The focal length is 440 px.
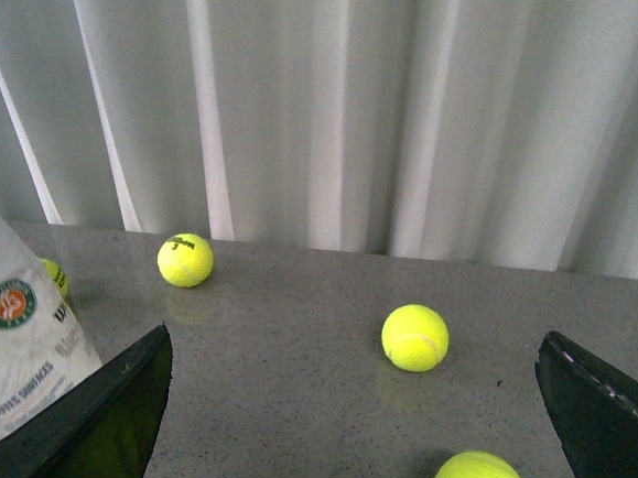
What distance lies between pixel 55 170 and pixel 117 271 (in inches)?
8.02

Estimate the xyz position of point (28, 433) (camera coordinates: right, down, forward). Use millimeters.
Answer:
(-44, 30, 65)

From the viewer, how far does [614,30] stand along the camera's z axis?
1.567ft

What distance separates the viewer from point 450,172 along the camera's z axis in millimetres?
587

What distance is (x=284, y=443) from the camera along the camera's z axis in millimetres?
384

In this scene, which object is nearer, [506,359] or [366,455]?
[366,455]

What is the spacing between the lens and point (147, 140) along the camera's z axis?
63.1 cm

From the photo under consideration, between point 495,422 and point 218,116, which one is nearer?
point 495,422

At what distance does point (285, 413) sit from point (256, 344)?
101mm

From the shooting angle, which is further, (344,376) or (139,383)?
(344,376)

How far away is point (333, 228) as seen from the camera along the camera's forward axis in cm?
65.9

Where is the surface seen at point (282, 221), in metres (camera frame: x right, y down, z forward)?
(-0.058, -0.027, 0.700)

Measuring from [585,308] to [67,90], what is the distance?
76.5cm

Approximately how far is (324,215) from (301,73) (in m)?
0.202

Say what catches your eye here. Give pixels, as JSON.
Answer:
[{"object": "tennis can", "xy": [8, 325]}]

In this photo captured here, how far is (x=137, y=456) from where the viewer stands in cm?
8.4

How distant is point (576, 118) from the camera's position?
532 millimetres

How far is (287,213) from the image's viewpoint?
690 mm
